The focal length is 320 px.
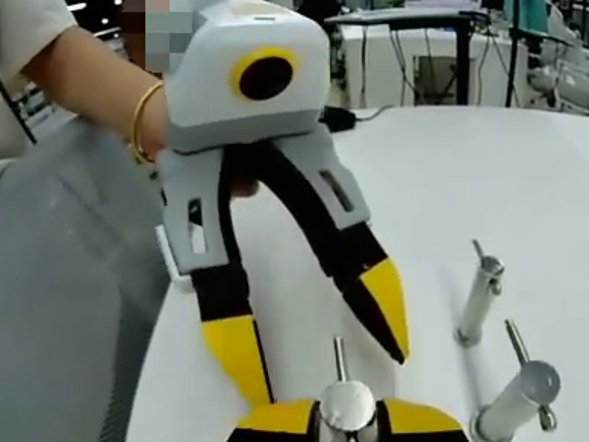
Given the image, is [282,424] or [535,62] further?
[535,62]

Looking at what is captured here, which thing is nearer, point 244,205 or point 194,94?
point 194,94

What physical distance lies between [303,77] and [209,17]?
0.162 ft

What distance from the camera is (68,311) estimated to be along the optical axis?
0.641 ft

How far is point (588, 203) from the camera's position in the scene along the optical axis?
0.782ft

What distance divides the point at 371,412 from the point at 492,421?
6.7 centimetres

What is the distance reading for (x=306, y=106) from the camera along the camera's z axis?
0.148 metres

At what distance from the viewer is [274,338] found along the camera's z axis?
0.653 ft

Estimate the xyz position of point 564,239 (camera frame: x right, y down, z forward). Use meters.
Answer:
(0.234, 0.009, 0.209)

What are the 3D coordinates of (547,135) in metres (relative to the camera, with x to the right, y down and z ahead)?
(0.381, -0.149, 0.372)

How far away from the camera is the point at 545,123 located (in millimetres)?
410

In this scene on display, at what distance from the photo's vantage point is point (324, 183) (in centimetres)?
16.0

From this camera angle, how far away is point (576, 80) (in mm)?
1379

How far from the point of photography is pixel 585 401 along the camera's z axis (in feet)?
0.346

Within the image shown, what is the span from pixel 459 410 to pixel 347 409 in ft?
0.279

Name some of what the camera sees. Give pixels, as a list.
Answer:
- thin cotter pin (338, 359)

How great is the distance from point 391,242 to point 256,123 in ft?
0.507

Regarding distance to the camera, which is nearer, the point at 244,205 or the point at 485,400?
the point at 485,400
